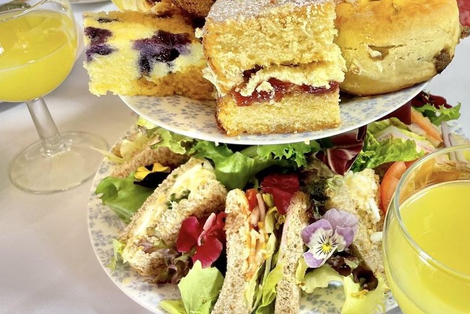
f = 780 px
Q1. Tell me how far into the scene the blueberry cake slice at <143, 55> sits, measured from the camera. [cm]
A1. 49.2cm.

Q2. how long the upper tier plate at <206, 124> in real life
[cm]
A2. 18.5cm.

